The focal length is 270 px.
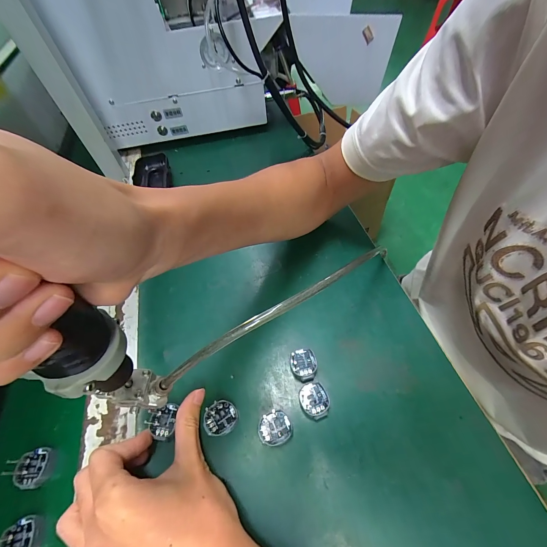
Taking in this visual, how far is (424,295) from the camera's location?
0.380 metres

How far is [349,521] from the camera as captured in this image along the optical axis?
19.7 cm

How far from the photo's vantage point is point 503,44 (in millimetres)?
161

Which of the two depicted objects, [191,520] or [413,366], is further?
[413,366]

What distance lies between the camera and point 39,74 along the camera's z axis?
328 mm

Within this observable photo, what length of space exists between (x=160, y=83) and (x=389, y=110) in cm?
46.7

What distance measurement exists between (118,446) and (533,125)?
372 mm

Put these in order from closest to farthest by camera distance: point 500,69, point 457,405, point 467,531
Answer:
point 500,69, point 467,531, point 457,405

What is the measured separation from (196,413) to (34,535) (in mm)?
145

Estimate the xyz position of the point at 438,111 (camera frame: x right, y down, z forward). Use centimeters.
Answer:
(11.9, -11.7, 19.5)

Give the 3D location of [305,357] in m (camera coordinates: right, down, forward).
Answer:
(0.031, 0.080, 0.259)

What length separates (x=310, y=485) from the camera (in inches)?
8.31

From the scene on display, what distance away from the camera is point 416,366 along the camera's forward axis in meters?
0.252

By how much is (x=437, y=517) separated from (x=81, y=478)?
0.852 feet

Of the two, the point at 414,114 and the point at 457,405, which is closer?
the point at 414,114

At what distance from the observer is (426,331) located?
0.274 metres

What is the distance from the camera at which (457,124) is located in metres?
0.197

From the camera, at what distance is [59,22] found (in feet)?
1.235

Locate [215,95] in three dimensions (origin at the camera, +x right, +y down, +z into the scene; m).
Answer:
(-0.098, -0.299, 0.454)

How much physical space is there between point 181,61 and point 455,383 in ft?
1.931

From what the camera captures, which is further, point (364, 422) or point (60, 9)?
point (60, 9)

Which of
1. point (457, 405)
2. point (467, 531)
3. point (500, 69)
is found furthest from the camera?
point (457, 405)

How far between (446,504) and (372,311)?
0.517ft
